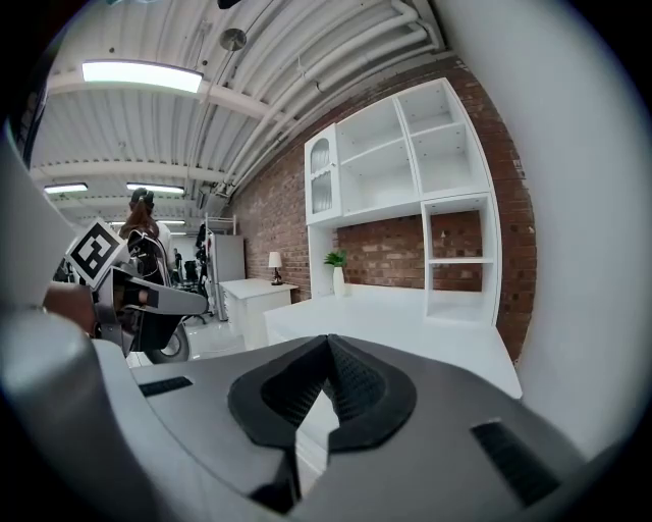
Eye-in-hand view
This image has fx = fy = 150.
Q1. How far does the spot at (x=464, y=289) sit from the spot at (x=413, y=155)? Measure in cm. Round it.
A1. 75

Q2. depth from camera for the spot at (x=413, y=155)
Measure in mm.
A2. 573

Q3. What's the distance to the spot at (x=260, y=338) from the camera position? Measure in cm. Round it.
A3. 128

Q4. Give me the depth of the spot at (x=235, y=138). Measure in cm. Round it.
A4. 183

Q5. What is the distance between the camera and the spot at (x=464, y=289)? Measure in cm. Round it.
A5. 69

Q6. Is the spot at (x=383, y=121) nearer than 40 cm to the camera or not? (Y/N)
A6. N

